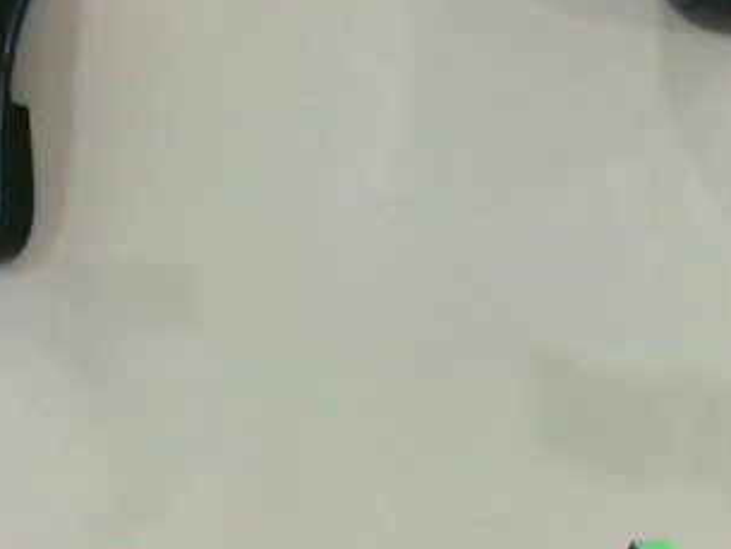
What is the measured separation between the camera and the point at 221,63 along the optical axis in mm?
352

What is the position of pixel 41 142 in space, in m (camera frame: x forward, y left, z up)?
(0.381, 0.149, 0.062)

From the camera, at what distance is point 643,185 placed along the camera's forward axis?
1.024 ft

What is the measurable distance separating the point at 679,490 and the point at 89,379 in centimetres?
26.3

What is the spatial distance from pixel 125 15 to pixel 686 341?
27.0 cm

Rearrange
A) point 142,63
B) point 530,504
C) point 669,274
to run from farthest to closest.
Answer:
point 142,63
point 530,504
point 669,274

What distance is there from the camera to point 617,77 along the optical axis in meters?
0.310

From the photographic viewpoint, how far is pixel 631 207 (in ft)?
1.030

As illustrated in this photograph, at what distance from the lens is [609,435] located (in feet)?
1.066

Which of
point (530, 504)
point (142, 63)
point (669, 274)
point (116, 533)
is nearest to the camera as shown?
point (669, 274)

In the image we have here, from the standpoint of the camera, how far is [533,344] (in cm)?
33.0

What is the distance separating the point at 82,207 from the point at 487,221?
18.1 cm

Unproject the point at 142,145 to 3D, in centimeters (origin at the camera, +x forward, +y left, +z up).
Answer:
(36.6, 9.6, 5.7)

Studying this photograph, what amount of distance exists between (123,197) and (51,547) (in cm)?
18.2

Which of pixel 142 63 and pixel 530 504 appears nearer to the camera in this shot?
pixel 530 504

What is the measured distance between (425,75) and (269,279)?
10.4cm

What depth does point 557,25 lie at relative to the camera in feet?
1.031

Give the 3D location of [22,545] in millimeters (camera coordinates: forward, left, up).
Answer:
(411, 178, -138)

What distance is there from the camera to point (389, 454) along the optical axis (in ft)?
1.150

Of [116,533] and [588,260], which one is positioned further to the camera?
[116,533]

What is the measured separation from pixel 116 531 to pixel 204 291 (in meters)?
0.129

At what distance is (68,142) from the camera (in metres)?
0.377

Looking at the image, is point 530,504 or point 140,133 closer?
point 530,504
